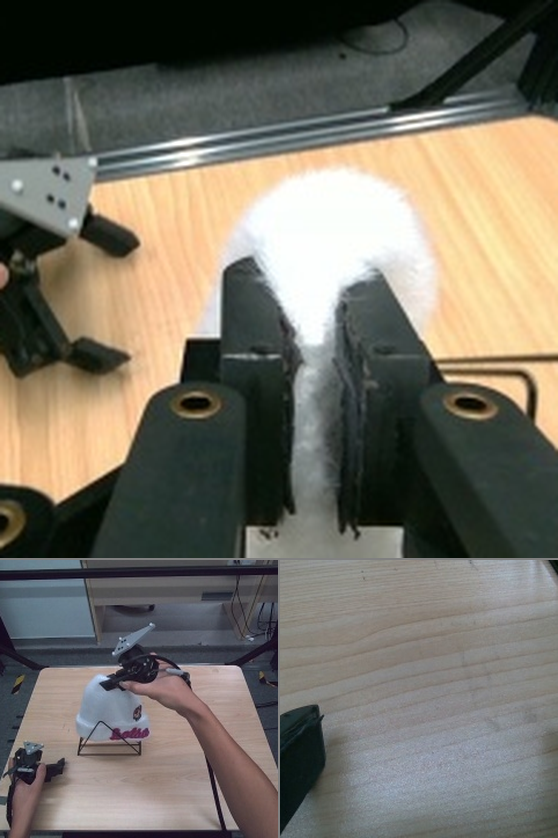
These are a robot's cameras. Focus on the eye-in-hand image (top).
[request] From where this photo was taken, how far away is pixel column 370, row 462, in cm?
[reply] 8.1 centimetres, roughly.
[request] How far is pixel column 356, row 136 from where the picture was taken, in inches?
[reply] The depth is 55.6 inches.
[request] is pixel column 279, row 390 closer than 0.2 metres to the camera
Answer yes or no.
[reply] yes
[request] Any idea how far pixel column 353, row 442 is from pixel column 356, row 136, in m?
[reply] 1.380 metres
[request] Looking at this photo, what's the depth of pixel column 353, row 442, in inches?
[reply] 3.4 inches or so.
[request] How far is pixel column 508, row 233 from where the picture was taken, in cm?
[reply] Close to 48.6 centimetres.
